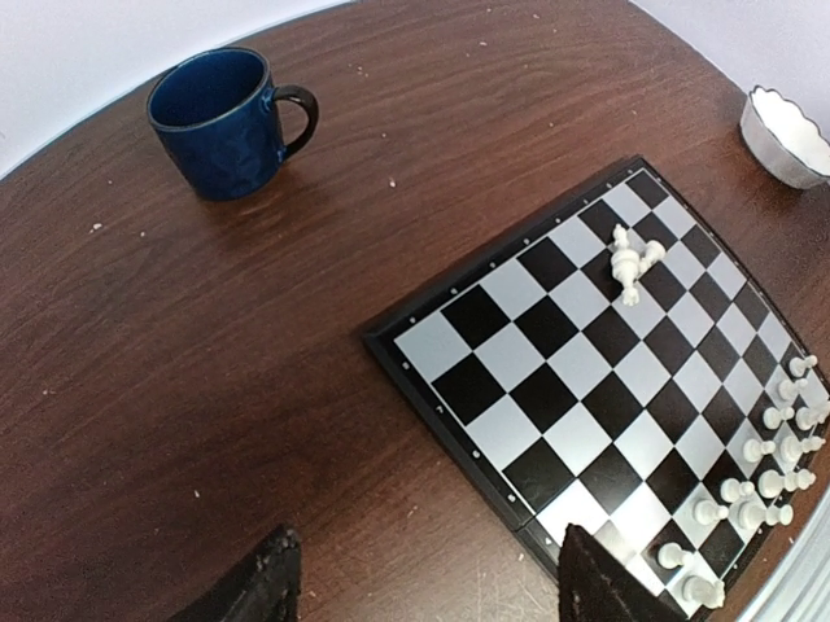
required lateral move for the pawn at (672, 556): right
axial distance tip to the pawn at (672, 556) (meters): 0.07
